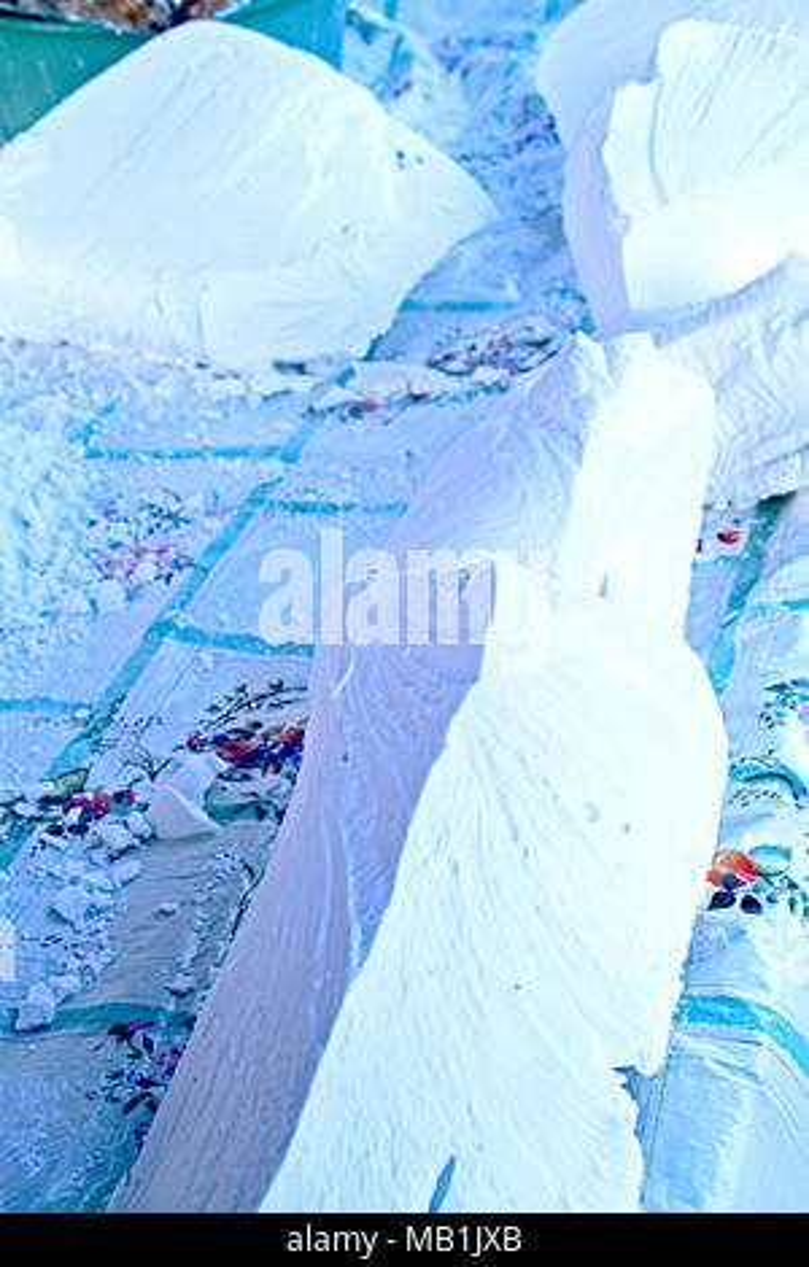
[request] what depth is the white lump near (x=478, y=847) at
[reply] 59.8 cm
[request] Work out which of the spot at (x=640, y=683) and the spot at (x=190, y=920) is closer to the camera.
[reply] the spot at (x=640, y=683)
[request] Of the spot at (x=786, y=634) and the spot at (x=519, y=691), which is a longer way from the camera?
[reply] the spot at (x=786, y=634)
